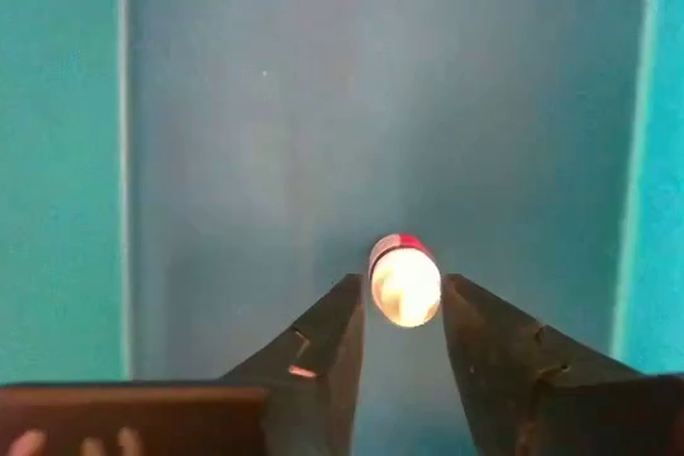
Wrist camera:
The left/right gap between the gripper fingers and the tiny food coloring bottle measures 0.1 inches to the left.
